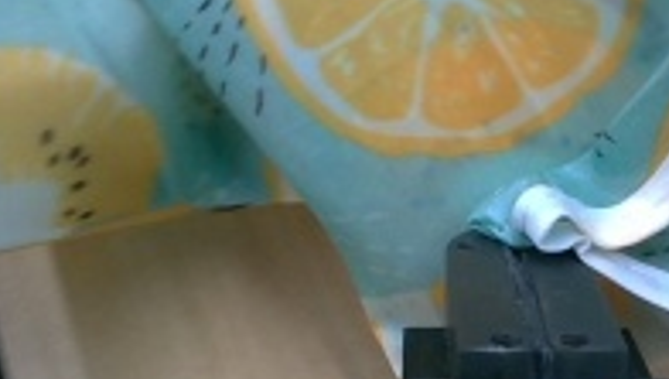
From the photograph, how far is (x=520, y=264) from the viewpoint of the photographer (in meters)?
0.099

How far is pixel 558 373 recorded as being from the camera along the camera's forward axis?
0.247ft

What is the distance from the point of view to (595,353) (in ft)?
0.245

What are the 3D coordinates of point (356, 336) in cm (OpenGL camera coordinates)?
(0.5, -2.9, -14.5)

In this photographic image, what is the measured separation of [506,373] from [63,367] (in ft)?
0.338

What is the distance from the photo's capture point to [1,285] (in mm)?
164

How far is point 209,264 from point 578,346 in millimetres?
98

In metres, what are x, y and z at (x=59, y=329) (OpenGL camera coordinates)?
(-0.054, -0.028, -0.156)

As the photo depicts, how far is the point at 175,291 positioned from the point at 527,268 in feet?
0.279

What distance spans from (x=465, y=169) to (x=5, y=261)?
10.8 cm

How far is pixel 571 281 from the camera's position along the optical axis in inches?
3.55

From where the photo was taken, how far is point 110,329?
15.4 centimetres

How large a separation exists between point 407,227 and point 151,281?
0.070m

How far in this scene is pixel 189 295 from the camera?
0.157 m

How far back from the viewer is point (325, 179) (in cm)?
12.8

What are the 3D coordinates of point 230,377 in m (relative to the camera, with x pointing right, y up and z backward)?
(-0.019, -0.036, -0.145)

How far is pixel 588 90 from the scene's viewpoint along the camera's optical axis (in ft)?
0.394
